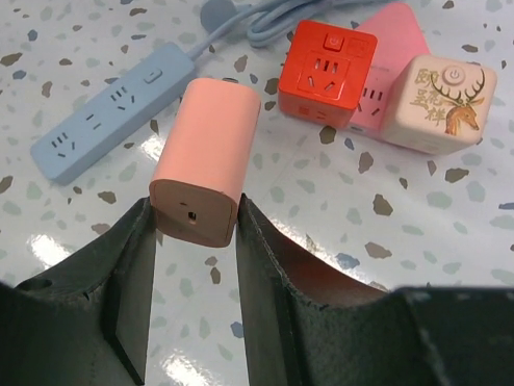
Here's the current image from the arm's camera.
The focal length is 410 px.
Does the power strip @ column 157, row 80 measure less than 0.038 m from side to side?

No.

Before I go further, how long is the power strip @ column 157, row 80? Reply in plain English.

End to end, the power strip @ column 157, row 80 spans about 172 mm.

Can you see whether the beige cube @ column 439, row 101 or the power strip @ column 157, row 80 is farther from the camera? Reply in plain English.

In terms of distance to the camera, between the beige cube @ column 439, row 101 and the power strip @ column 157, row 80 the larger belongs to the power strip.

